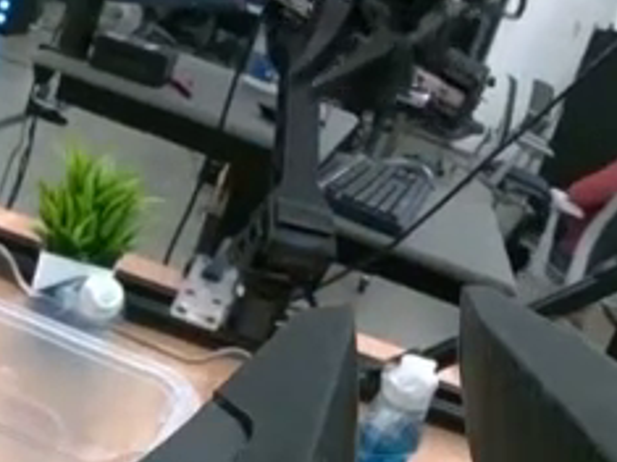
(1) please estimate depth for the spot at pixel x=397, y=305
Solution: Estimated at 1.28 metres.
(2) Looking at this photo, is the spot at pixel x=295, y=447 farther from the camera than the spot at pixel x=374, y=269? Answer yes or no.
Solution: no
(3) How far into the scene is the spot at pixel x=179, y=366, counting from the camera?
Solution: 0.81 metres from the camera.
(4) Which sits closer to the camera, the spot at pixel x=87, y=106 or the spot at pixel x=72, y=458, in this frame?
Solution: I'd say the spot at pixel x=72, y=458.
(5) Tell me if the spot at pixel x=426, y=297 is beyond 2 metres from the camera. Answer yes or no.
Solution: no
